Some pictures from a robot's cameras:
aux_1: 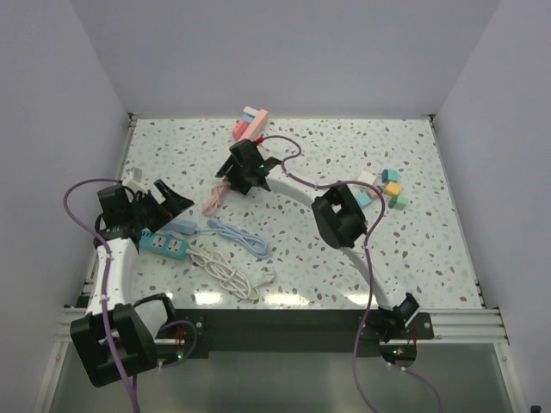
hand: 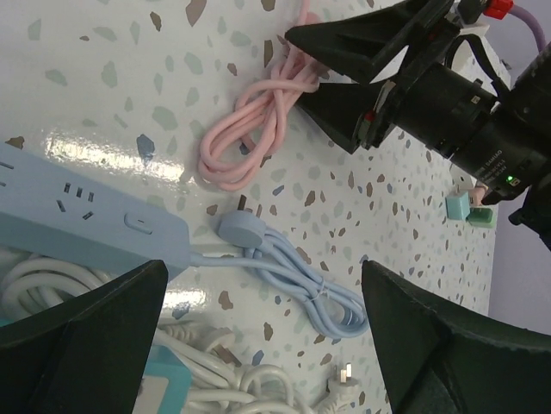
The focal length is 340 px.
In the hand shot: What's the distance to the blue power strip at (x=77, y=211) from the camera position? approximately 17.7 centimeters
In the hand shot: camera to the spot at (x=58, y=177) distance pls approximately 18.1 centimeters
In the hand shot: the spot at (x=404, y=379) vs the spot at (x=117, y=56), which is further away the spot at (x=117, y=56)
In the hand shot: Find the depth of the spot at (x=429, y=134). approximately 26.0 centimeters
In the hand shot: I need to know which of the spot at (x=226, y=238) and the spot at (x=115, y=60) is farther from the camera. the spot at (x=226, y=238)
